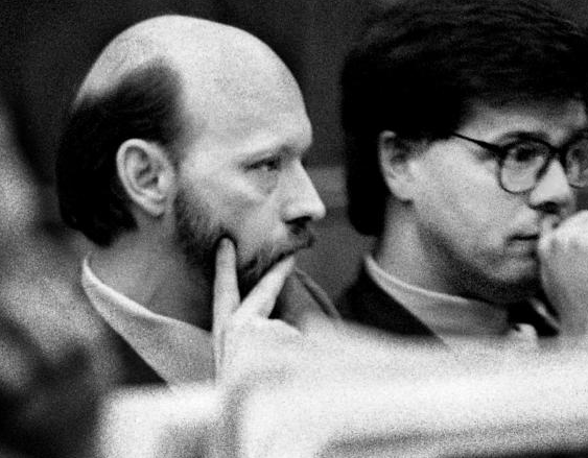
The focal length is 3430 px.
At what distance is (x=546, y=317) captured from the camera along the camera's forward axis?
6012 millimetres

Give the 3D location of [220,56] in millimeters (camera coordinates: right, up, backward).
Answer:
(-123, 289, -5758)

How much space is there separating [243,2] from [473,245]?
2.06 feet

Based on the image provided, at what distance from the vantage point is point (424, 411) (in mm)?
5527

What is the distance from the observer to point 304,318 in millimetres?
5827

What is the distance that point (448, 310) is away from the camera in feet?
19.6

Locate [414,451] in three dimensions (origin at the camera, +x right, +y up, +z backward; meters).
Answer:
(0.19, -0.34, -5.28)

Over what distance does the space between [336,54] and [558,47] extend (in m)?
0.43

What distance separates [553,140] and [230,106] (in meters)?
0.60

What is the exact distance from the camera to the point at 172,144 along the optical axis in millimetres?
5718

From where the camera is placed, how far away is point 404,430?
5.34 m

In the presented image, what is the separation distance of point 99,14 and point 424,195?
28.2 inches

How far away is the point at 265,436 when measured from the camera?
17.9ft

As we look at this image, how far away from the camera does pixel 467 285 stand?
19.8 feet

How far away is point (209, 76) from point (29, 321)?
1449 millimetres

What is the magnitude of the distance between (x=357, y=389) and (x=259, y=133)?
47 cm

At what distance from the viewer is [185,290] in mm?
5742

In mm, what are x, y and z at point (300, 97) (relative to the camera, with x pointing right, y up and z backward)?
(11, 223, -5811)
